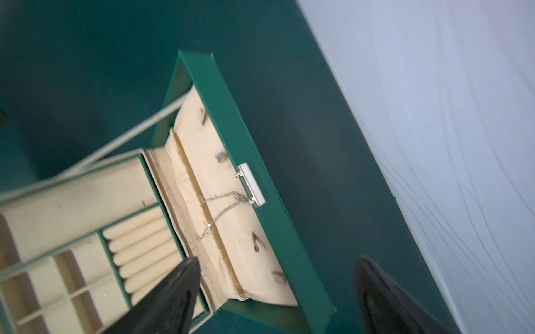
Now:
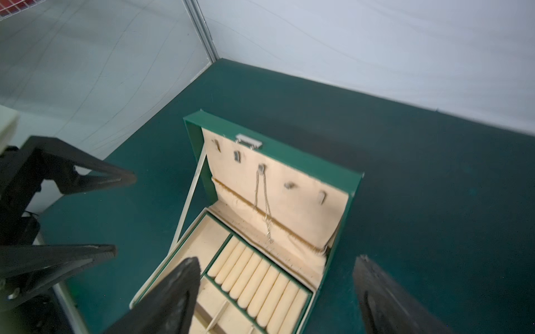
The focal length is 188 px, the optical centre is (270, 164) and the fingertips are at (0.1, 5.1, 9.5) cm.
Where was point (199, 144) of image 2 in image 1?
[180, 88]
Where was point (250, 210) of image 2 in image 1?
[196, 199]
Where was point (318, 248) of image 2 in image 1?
[240, 286]
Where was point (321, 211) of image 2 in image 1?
[267, 277]
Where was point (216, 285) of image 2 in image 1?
[107, 251]
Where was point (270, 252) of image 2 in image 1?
[191, 250]
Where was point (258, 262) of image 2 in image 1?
[171, 252]
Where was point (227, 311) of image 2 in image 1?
[106, 282]
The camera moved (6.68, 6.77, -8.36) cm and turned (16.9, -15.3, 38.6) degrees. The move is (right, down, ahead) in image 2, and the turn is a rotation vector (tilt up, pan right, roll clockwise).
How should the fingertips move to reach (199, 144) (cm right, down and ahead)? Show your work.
Same point in image 1: (180, 88)
Lens distortion: small
Without the rotation = (180, 88) rotated by (-16.9, 15.3, -38.6) degrees = (228, 195)
Disparity in y = 195 - 144 = 51 px
Pixels from centre = 195 - 164 = 31 px
Depth = (focal length * move down - pixels from centre * move ahead) / disparity = (188 * 6.77 - 31 * (-8.36)) / 51 = (1272.76 - (-259.16)) / 51 = 1531.92 / 51 = 30.0 cm
Right of the camera: about -11.5 cm
Down from the camera: about -3.1 cm
Offset = (right, down, depth) - fingertips = (-11.5, -3.1, 30.0) - (0.1, 5.1, 9.5) = (-11.6, -8.2, 20.5) cm
Between the fingers? no
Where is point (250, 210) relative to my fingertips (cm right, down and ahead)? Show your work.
Same point in image 1: (196, 199)
Lens distortion: small
Without the rotation = (196, 199) rotated by (-16.9, 15.3, -38.6) degrees = (300, 281)
Disparity in y = 281 - 210 = 71 px
Pixels from centre = 281 - 164 = 117 px
Depth = (focal length * move down - pixels from centre * move ahead) / disparity = (188 * 6.77 - 117 * (-8.36)) / 71 = (1272.76 - (-978.12)) / 71 = 2250.88 / 71 = 31.7 cm
Right of the camera: about -3.4 cm
Down from the camera: about 7.2 cm
Offset = (right, down, depth) - fingertips = (-3.4, 7.2, 31.7) - (0.1, 5.1, 9.5) = (-3.5, 2.1, 22.2) cm
Between the fingers? no
